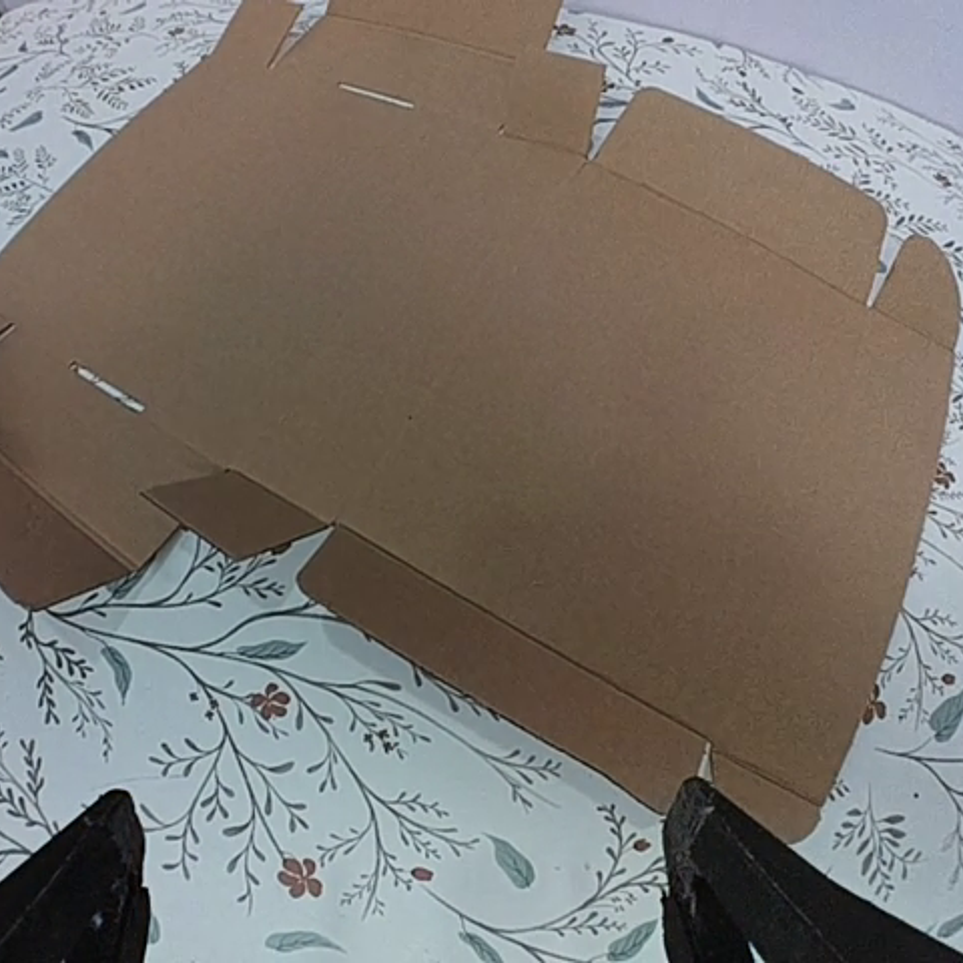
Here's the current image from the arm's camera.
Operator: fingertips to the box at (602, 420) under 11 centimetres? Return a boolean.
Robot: false
